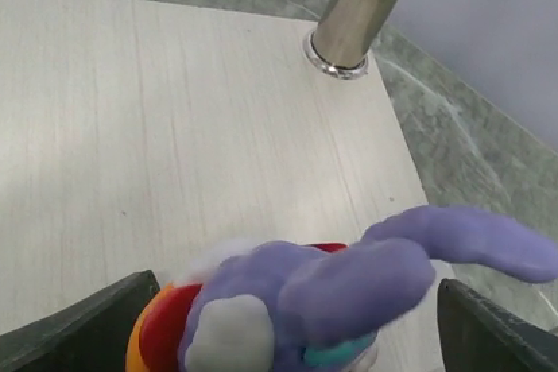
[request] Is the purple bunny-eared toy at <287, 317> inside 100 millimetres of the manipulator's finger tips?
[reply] yes
